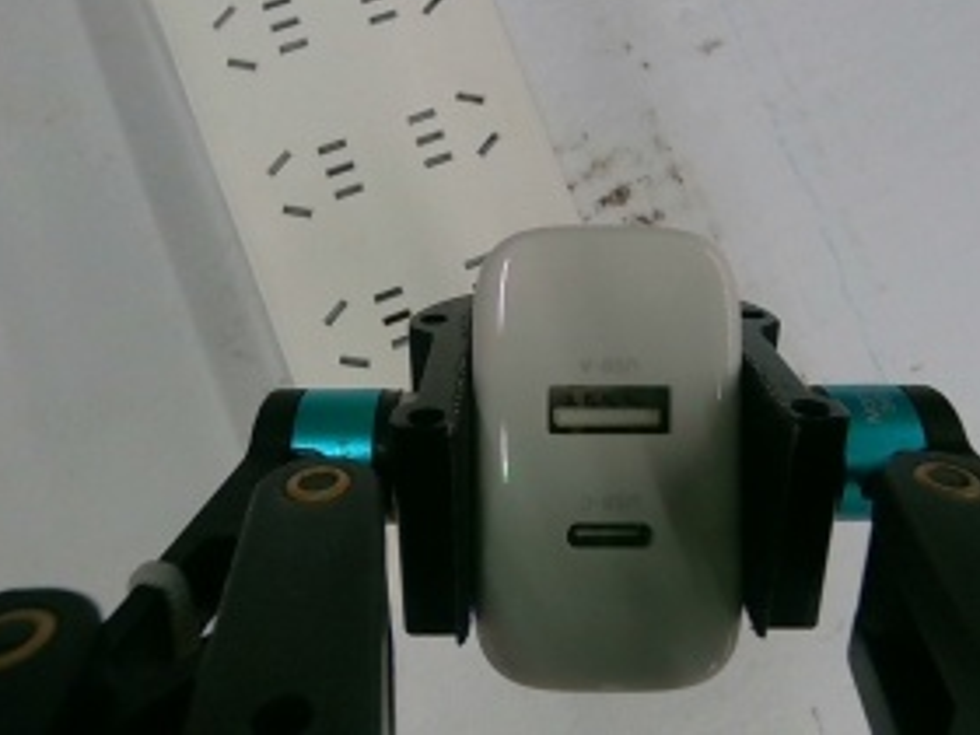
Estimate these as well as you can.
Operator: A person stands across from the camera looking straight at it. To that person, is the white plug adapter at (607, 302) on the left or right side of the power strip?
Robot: Left
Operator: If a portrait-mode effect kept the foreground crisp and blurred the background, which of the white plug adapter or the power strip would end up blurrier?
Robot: The power strip
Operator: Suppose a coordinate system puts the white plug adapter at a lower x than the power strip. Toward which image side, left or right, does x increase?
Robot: Left
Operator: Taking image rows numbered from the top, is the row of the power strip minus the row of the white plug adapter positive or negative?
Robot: Negative
